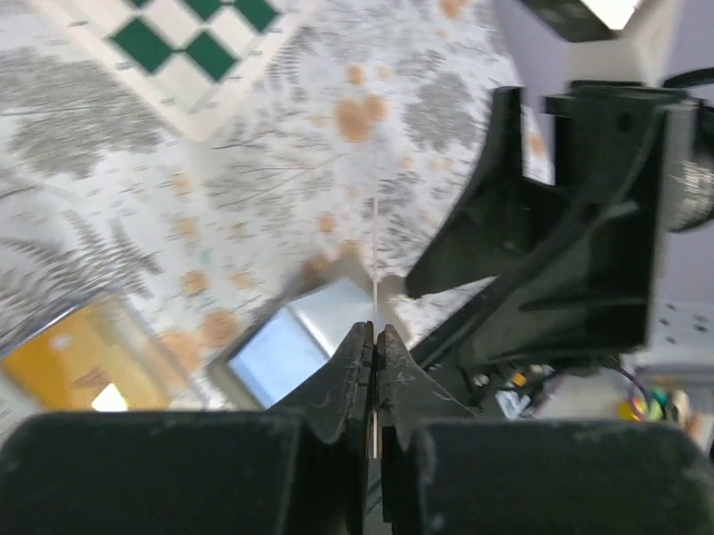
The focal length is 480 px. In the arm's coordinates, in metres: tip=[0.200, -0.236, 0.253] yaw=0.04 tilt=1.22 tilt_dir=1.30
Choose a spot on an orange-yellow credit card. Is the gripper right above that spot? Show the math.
Orange-yellow credit card: at (90, 367)
Spot straight below the gripper: (149, 362)
Error right in the picture ≈ -0.035 m
Error up in the picture ≈ -0.005 m
Picture right, in the arm's axes = (cos(yaw), sin(yaw)) = (cos(0.04), sin(0.04)) = (0.999, 0.040)
Picture up, in the arm's axes = (-sin(yaw), cos(yaw)) = (-0.040, 0.999)
Move = error right × picture right + error up × picture up = -0.035 × (0.999, 0.040) + (-0.005) × (-0.040, 0.999) = (-0.035, -0.006) m
Target = tip + move = (0.200, -0.236) + (-0.035, -0.006) = (0.165, -0.242) m
Distance to move = √((-0.035)² + (-0.006)²) = 0.036 m
Lined up (within 0.02 m)? 0.036 ≥ 0.02, so no
